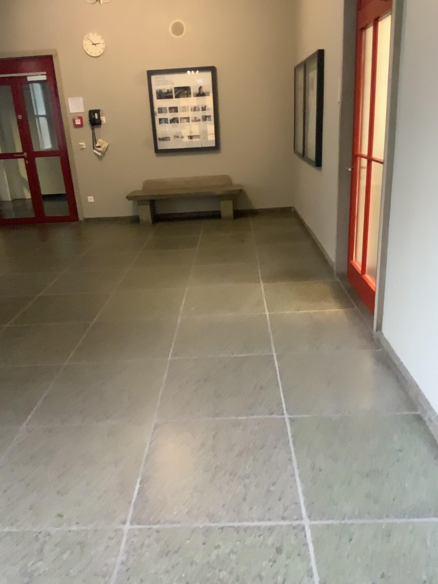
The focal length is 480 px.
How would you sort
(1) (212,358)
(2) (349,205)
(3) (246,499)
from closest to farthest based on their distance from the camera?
(3) (246,499)
(1) (212,358)
(2) (349,205)

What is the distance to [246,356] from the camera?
3.12 m

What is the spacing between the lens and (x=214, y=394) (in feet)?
8.91

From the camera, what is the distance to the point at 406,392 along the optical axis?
8.34 ft

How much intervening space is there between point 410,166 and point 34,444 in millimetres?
2375

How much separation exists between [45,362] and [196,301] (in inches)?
53.4

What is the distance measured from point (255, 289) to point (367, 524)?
2587 millimetres

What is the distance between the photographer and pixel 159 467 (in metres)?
2.17

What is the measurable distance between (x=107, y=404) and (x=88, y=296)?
5.92 ft

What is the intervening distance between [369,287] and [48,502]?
2.44 m

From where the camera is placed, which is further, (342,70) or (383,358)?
(342,70)

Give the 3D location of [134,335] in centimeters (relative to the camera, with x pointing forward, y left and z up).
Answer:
(351, 61, -36)

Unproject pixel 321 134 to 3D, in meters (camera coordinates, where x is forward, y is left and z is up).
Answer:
(4.64, -1.00, 1.46)

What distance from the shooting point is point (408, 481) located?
1989 mm

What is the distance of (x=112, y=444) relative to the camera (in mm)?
2344

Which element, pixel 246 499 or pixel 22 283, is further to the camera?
pixel 22 283

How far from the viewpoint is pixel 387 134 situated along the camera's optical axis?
2703mm

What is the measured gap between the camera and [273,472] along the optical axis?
82.4 inches

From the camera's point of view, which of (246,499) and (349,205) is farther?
(349,205)

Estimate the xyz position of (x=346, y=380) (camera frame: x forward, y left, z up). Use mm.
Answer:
(2748, -735, -544)

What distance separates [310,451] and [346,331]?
1.32m

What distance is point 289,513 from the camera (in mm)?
1873

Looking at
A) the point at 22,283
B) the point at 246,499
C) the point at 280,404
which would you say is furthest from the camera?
the point at 22,283
